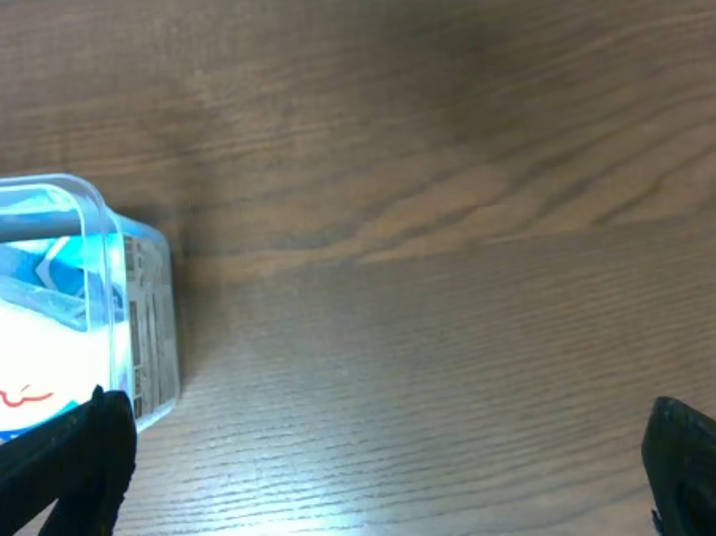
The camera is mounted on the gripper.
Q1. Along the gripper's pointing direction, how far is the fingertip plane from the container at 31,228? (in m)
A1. approx. 0.177 metres

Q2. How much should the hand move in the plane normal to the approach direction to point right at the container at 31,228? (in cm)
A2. 19.0 centimetres left; 3.2 centimetres down

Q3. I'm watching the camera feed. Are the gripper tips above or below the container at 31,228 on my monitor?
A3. below

